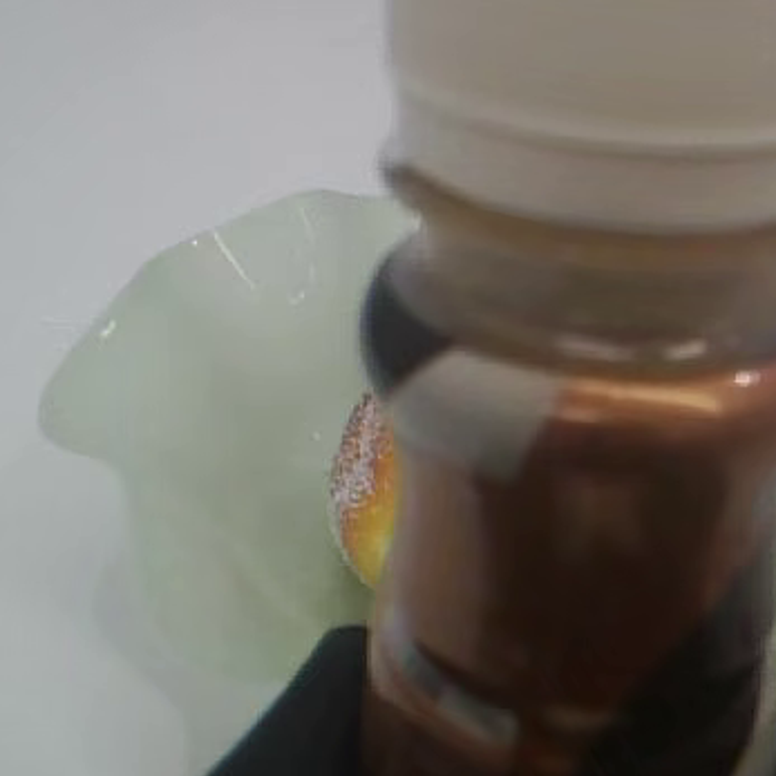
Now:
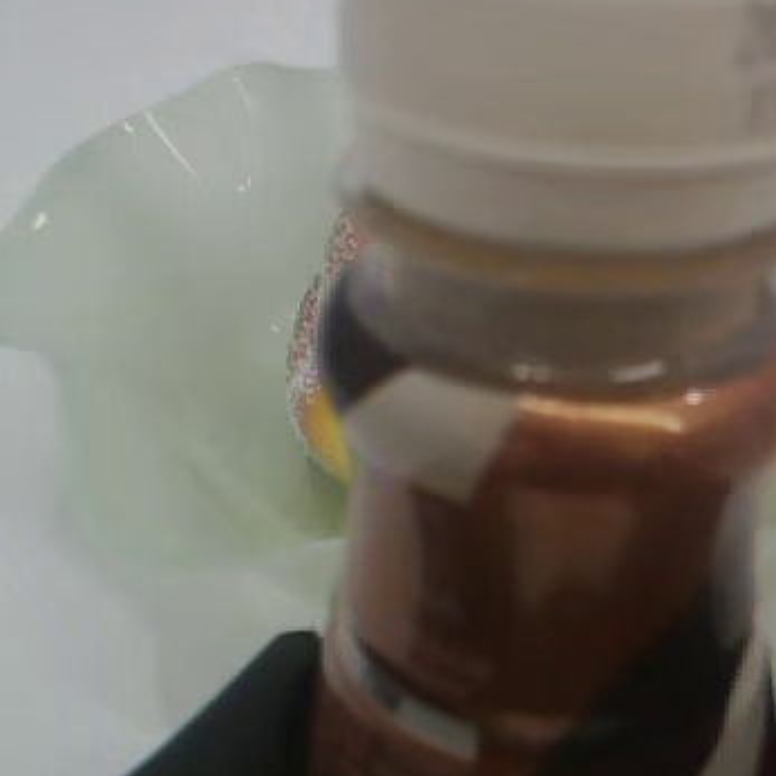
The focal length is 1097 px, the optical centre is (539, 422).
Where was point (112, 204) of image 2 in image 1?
[179, 316]
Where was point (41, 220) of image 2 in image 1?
[111, 327]
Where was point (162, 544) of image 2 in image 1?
[202, 645]
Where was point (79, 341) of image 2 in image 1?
[141, 446]
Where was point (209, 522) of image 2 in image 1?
[248, 625]
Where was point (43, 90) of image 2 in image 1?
[108, 194]
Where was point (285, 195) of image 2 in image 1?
[335, 312]
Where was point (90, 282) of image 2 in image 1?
[154, 390]
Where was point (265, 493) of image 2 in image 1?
[301, 598]
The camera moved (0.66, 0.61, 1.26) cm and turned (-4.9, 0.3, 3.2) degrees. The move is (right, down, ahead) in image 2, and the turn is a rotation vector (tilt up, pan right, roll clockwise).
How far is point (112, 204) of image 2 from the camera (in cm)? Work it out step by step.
Same point in image 1: (179, 316)
Lens distortion: small
Corrected for the turn = (179, 316) rotated by (4.9, -0.3, -3.2) degrees = (160, 241)
Disparity in x = 160 - 112 = 48 px
Pixels from centre = 160 - 539 = -379 px
Depth = (focal length * move right - pixels from centre * move ahead) / disparity = (1097 * 0.66 - (-379) * 1.26) / 48 = (724.02 - (-477.54)) / 48 = 1201.56 / 48 = 25.0 cm
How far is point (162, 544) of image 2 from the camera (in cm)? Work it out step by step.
Same point in image 1: (202, 645)
Lens distortion: small
Corrected for the turn = (202, 645) rotated by (4.9, -0.3, -3.2) degrees = (211, 567)
Disparity in x = 211 - 162 = 49 px
Pixels from centre = 211 - 539 = -328 px
Depth = (focal length * move right - pixels from centre * move ahead) / disparity = (1097 * 0.66 - (-328) * 1.26) / 49 = (724.02 - (-413.28)) / 49 = 1137.3 / 49 = 23.2 cm
